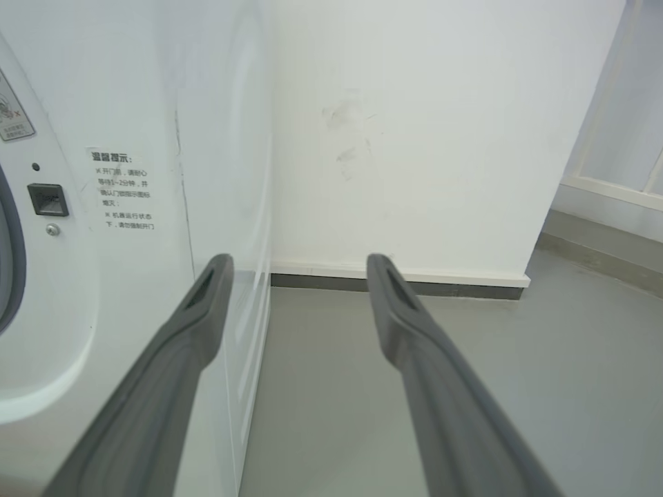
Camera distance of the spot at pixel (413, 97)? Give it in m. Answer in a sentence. The spot at pixel (413, 97) appears at a camera distance of 0.756 m.
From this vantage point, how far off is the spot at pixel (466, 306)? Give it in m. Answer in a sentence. The estimated depth of the spot at pixel (466, 306) from the camera is 0.953 m.
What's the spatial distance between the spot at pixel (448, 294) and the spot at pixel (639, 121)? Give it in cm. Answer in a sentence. The segment joining the spot at pixel (448, 294) and the spot at pixel (639, 121) has a length of 95.5 cm.
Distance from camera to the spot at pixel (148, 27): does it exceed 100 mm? yes
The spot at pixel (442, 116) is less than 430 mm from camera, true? no
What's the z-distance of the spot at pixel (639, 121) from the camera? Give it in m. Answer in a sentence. The spot at pixel (639, 121) is at a depth of 1.224 m.
